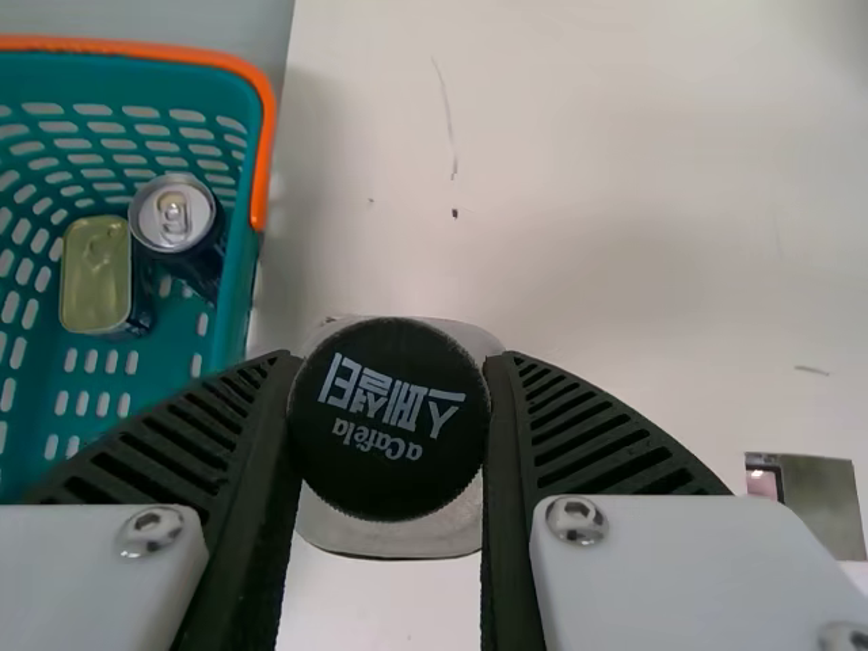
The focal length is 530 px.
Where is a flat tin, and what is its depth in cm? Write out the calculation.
Location: (96, 280)
Opposite edges: (61, 275), (133, 275)
Size in pixels = 133 - 61 = 72 px
Actual size ≈ 5.8 cm
Distance from the camera = focal length · actual size / size in pixels = 530 · 5.8 / 72 = 42.7 cm
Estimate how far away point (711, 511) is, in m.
0.068
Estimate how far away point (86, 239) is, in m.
0.440
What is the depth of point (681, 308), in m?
0.354
